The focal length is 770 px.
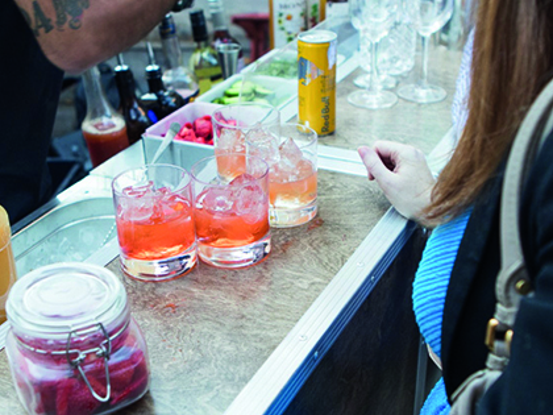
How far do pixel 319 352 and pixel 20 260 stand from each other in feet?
2.19

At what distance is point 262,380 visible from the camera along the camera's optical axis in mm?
1029

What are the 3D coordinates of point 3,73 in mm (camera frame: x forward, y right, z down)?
(1881, -664, -325)

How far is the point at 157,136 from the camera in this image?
1.63m

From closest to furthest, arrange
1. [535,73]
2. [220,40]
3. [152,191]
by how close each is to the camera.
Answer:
1. [535,73]
2. [152,191]
3. [220,40]

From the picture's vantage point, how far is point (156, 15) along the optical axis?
2.04 m

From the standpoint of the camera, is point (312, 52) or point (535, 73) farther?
point (312, 52)

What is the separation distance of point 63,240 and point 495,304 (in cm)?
96

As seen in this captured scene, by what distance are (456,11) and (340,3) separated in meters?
0.35

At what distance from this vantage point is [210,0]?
2.36m

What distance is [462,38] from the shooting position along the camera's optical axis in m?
2.37

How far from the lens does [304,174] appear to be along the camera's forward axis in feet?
4.51

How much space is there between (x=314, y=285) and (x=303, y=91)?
608 millimetres

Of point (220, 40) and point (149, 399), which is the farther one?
point (220, 40)

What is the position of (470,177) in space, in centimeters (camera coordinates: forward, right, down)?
(103, 25, -4)

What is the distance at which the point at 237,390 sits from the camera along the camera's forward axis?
3.33 feet

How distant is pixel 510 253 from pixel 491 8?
27 cm

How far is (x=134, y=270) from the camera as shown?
1.25 metres

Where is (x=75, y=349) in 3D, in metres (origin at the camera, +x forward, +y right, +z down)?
(0.88, -0.23, 0.16)

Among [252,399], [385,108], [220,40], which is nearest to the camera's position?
[252,399]

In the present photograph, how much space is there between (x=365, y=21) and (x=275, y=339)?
107 centimetres

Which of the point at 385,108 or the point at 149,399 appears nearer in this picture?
the point at 149,399

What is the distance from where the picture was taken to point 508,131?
88 cm
